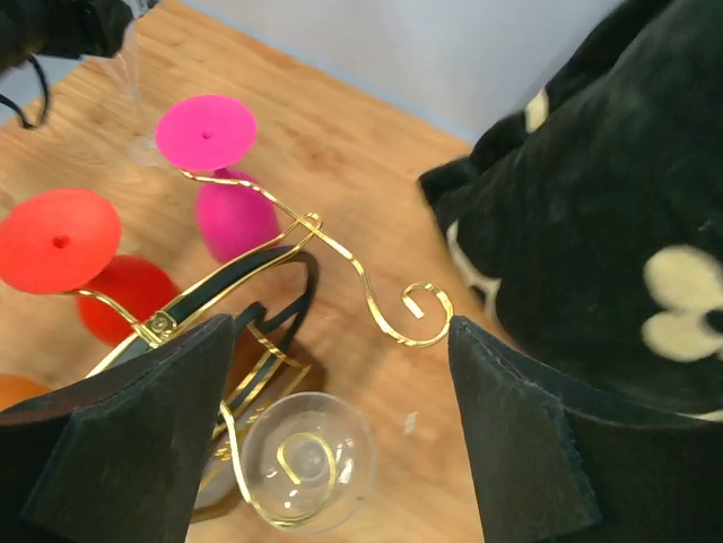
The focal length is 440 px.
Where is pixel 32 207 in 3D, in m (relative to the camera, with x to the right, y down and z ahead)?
(-0.212, -0.040, 0.282)

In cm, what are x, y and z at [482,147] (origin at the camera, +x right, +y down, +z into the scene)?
(15.0, -14.5, 52.8)

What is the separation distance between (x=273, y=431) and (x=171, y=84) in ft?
2.143

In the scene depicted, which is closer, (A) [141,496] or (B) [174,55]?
(A) [141,496]

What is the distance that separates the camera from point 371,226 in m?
0.609

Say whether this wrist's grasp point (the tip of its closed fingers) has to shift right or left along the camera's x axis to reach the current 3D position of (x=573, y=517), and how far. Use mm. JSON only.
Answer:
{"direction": "right", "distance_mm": 40}

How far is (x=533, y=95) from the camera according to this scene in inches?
22.59

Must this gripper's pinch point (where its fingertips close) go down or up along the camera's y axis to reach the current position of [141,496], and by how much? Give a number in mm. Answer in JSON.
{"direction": "down", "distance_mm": 25}

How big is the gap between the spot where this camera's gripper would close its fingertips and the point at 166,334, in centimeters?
13.2

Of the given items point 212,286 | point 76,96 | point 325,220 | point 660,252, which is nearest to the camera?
point 212,286

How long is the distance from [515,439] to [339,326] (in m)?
0.465

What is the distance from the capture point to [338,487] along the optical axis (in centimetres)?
22.9

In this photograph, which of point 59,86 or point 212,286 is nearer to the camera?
point 212,286

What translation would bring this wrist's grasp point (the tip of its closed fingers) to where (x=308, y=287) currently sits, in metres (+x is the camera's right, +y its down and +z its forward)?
(-0.041, -0.001, 0.279)

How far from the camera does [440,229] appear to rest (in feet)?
1.872

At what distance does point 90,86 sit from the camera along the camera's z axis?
2.263 feet

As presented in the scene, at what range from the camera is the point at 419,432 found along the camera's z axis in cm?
49.9

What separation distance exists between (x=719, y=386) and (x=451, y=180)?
13.83 inches

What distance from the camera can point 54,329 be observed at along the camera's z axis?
52.6 centimetres

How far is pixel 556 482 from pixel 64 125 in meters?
0.795

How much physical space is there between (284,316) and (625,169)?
32.5 cm

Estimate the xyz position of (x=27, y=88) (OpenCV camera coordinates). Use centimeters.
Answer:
(-52.1, -28.3, 68.5)

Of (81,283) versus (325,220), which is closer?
(81,283)

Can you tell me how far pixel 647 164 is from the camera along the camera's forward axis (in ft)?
0.964

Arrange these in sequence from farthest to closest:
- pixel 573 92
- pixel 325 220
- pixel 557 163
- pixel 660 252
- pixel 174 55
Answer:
pixel 174 55 → pixel 325 220 → pixel 573 92 → pixel 557 163 → pixel 660 252

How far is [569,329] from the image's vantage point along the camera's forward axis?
1.276 ft

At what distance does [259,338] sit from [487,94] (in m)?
0.449
